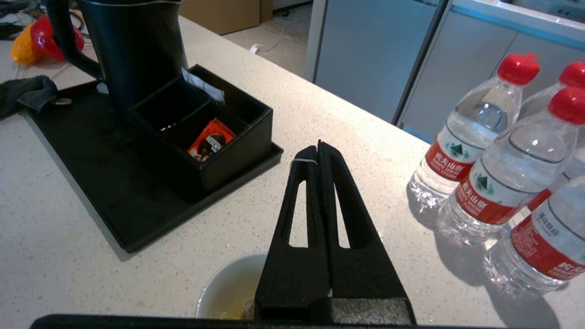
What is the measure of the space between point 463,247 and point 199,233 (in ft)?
1.06

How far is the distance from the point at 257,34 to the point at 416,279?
2.57 metres

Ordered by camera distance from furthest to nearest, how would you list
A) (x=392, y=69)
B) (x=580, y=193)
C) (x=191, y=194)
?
(x=392, y=69), (x=191, y=194), (x=580, y=193)

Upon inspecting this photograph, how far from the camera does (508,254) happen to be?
303 mm

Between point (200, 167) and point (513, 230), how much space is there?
34.6 centimetres

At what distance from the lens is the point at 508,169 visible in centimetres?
27.9

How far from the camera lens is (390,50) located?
1.39 metres

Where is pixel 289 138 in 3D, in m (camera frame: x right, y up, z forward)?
(-0.005, 0.046, 0.485)

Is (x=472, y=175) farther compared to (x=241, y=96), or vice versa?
(x=241, y=96)

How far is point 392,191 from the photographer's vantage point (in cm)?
41.8

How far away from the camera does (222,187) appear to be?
381 millimetres

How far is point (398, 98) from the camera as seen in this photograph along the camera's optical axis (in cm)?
145.8

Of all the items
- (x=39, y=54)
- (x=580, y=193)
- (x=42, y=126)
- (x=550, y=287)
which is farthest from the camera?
(x=39, y=54)

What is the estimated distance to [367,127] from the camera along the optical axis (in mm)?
521

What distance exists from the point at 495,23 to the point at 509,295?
3.985ft

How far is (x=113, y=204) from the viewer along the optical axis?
365 millimetres

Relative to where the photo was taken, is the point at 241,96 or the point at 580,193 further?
the point at 241,96

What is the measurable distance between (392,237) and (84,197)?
15.55 inches

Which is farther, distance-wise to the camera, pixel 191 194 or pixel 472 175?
pixel 191 194

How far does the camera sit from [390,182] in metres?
0.43

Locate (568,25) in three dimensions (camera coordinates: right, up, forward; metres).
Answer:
(0.968, 0.494, 1.019)

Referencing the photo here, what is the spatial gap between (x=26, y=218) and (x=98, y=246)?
102 mm

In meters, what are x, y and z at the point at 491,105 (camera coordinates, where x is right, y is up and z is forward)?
(0.203, 0.062, 0.297)
